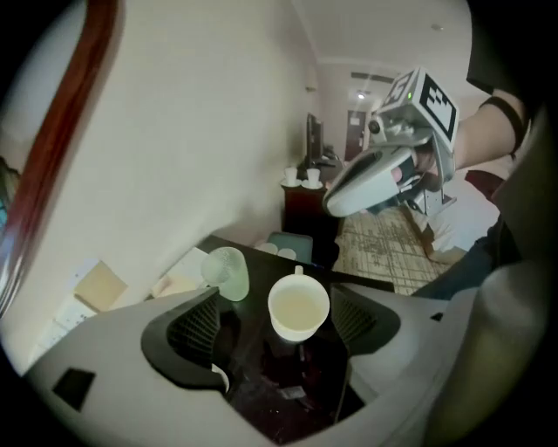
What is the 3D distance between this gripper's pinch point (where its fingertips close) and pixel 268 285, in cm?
18.5

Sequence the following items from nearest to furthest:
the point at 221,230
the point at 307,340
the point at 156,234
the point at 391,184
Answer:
the point at 391,184 < the point at 307,340 < the point at 156,234 < the point at 221,230

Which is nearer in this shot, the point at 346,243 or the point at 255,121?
the point at 255,121

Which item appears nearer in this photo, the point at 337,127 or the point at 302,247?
the point at 302,247

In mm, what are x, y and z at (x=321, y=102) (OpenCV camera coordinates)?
(1033, -2697, 2273)

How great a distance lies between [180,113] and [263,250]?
54.0 centimetres

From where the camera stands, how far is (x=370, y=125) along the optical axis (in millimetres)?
118

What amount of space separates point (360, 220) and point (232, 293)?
188.1cm

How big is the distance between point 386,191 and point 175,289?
16.06 inches

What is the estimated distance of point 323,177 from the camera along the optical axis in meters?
1.009

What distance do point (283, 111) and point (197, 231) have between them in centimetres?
97.5

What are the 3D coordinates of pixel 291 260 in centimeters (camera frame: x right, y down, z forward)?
(4.1, 9.9, 32.4)

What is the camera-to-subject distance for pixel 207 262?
21.7cm

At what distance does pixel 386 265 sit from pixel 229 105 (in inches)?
65.68

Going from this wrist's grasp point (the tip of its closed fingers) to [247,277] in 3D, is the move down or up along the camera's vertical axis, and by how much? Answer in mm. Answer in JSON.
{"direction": "down", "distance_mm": 50}

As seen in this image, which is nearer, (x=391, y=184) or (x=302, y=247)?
(x=391, y=184)

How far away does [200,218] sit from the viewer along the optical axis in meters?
0.389

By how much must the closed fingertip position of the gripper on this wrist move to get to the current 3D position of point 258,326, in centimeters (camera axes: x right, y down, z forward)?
(-3.9, 14.0, 9.3)

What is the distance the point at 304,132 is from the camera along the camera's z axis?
1.411m

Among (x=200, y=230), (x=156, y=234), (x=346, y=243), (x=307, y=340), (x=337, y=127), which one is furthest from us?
(x=337, y=127)

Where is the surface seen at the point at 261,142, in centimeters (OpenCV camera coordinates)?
(-7.2, -42.0, 63.4)

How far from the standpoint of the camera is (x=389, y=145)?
106mm

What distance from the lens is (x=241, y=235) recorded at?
62.1cm

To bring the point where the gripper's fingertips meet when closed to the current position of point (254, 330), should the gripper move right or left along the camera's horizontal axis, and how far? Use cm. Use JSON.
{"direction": "left", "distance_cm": 4.7}

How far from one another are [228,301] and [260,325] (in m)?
0.082

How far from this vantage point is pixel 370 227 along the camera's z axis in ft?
4.908

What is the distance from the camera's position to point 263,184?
0.740 meters
